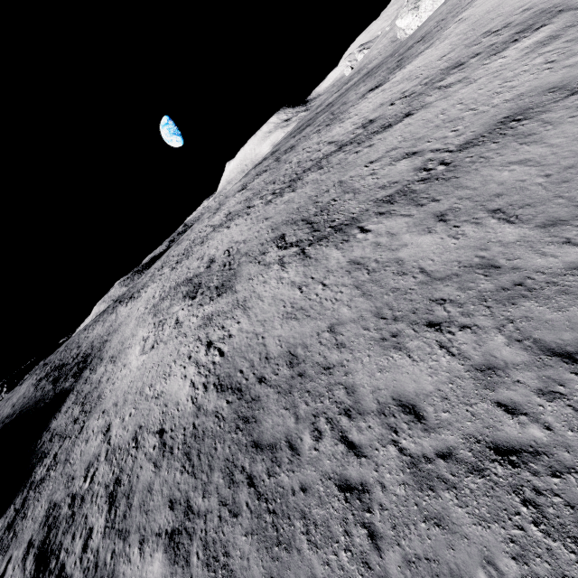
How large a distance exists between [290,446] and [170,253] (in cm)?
7349

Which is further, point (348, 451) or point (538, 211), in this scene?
point (538, 211)

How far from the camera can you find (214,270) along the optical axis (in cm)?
3111

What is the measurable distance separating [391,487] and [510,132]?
668 inches

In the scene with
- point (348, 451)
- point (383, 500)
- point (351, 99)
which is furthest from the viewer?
point (351, 99)

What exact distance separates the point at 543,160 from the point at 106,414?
31.8 meters

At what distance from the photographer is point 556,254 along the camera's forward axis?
9.03 metres

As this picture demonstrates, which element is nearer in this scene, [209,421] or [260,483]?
[260,483]

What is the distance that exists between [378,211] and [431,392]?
11.7m

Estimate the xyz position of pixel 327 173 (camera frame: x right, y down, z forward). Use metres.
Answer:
(3.78, -11.33, 28.44)

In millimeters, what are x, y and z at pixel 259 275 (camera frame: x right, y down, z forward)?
(-2212, -987, 21781)

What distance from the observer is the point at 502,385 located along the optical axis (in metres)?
7.55

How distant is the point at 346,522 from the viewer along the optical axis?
751 cm

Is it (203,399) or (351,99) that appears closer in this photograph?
(203,399)

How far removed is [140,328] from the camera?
38062 mm

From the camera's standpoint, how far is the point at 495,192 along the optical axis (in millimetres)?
12391

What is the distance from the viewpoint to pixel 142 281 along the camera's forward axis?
73812 millimetres

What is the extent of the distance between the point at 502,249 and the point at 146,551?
1704 centimetres

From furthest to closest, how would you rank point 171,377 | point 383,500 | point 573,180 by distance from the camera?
point 171,377, point 573,180, point 383,500

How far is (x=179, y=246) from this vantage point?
71.8 m

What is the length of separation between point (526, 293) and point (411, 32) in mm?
83868

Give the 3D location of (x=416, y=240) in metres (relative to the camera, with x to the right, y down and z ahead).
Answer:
(5.92, -2.24, 13.40)

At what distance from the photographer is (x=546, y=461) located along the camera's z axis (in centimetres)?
613
